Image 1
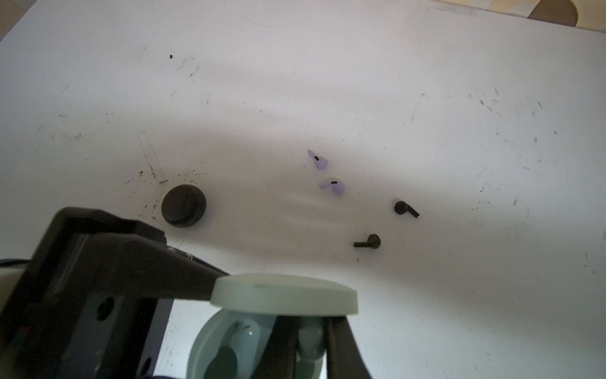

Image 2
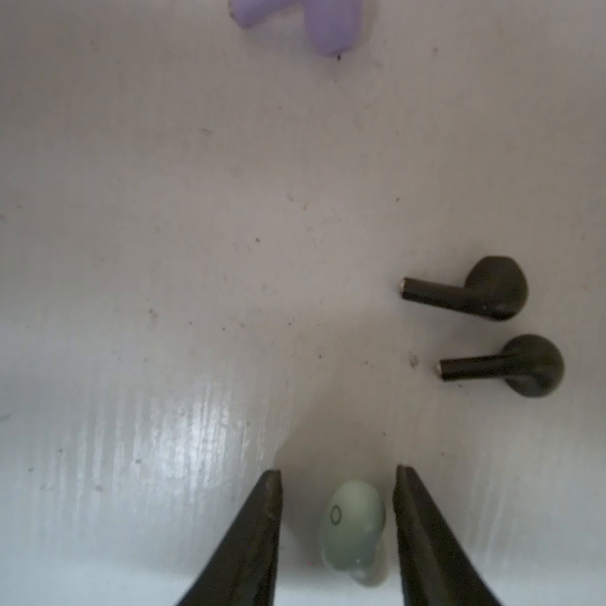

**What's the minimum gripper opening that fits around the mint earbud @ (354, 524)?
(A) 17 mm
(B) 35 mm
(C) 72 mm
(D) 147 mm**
A

